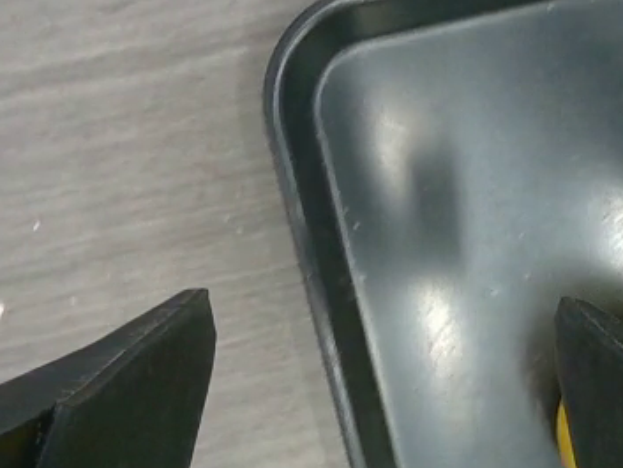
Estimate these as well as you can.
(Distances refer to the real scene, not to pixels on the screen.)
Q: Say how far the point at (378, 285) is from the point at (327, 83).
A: 76 mm
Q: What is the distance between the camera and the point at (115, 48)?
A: 249 mm
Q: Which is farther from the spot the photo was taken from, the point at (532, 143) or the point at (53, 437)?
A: the point at (532, 143)
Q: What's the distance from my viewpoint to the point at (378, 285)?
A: 259 mm
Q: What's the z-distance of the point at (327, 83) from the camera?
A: 247 mm
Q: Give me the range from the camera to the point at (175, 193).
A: 257 mm
